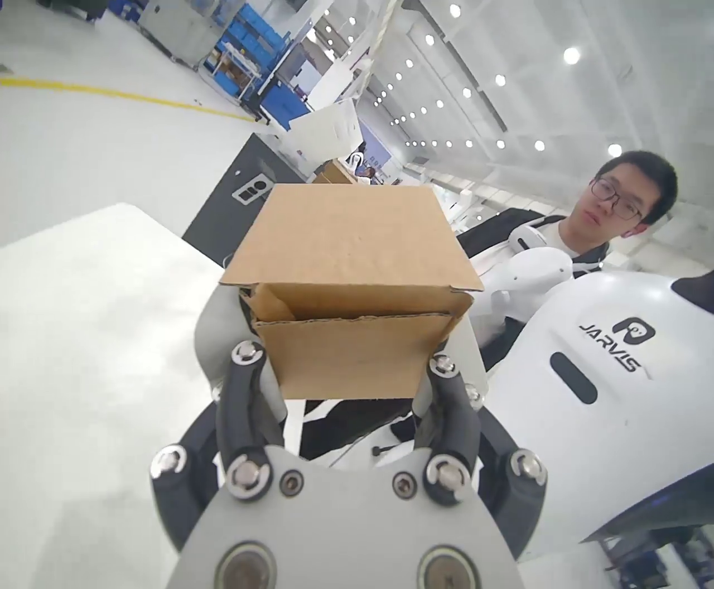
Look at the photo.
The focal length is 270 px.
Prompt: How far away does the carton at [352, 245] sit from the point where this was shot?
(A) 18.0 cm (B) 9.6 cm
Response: (B)

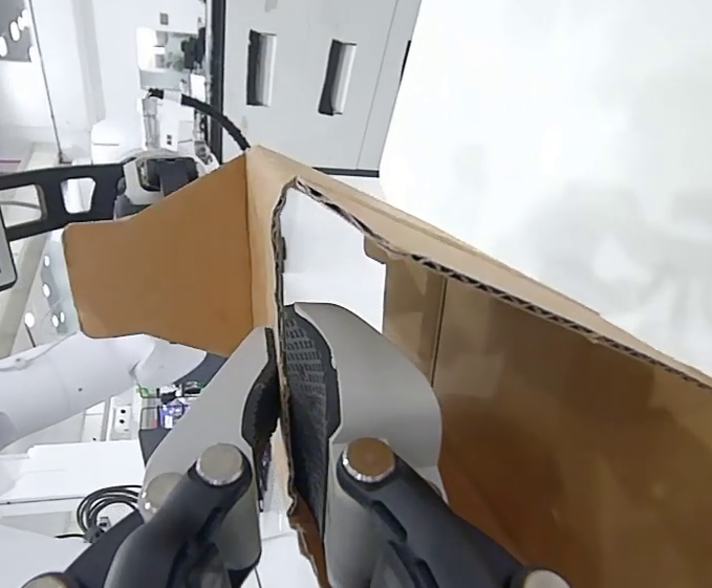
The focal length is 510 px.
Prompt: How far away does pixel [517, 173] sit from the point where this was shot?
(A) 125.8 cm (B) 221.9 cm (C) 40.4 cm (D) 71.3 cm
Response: (C)

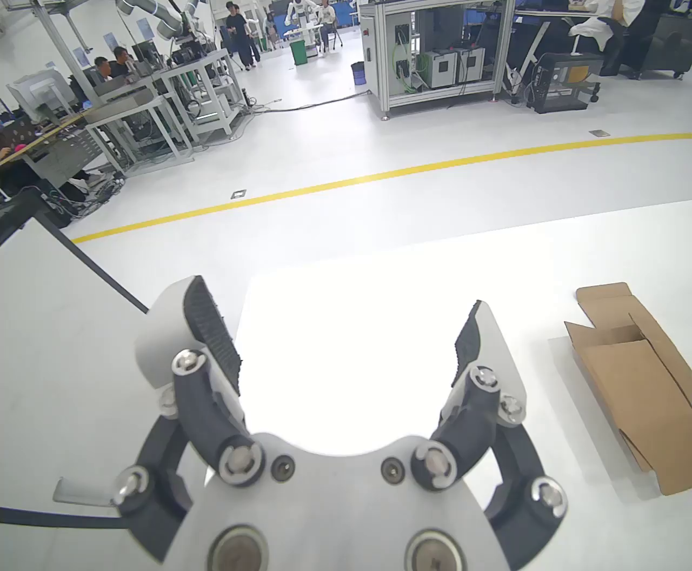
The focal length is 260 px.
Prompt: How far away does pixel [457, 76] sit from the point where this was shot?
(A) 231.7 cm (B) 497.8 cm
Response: (A)

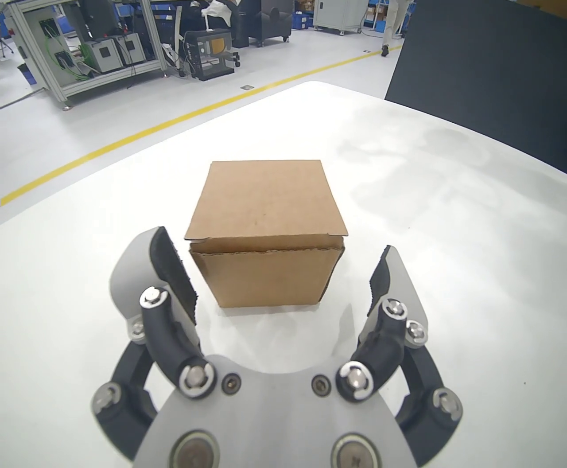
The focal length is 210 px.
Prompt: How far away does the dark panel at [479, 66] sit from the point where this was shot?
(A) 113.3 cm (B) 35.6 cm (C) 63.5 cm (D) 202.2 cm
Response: (C)

